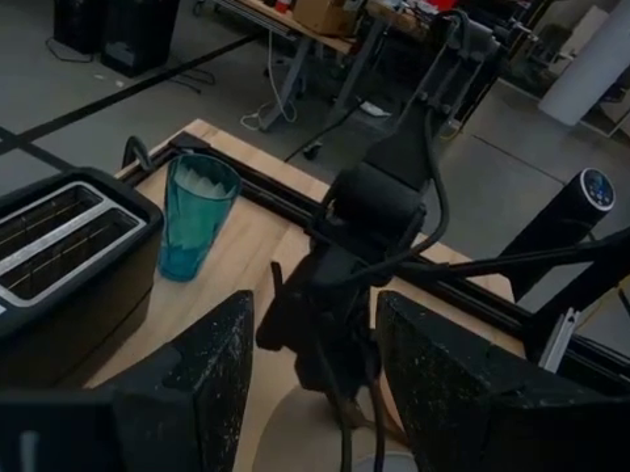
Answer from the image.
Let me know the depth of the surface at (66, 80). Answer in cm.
241.2 cm
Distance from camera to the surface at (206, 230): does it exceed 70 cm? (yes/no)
no
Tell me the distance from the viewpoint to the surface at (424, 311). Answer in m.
0.095 m
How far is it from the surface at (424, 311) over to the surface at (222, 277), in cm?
53.7 cm
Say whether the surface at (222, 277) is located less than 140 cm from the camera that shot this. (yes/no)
yes
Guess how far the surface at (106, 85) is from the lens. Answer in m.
2.549 m
